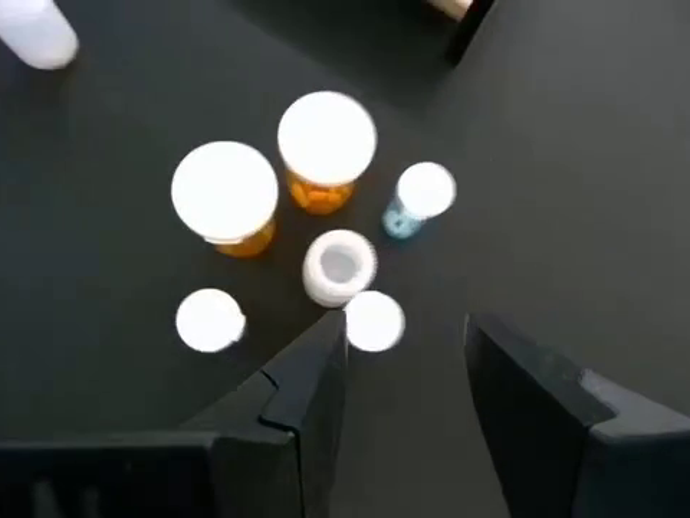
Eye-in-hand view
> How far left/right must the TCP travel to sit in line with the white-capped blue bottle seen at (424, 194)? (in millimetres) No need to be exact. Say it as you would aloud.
Thirteen millimetres right
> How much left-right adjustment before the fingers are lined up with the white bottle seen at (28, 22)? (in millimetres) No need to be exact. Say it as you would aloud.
One hundred eighty-nine millimetres left
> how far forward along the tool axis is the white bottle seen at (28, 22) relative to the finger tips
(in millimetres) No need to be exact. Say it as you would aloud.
One hundred seventy millimetres
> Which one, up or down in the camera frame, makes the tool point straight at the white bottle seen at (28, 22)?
Up
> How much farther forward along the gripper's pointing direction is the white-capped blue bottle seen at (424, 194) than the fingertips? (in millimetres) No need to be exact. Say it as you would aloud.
One hundred twenty-six millimetres
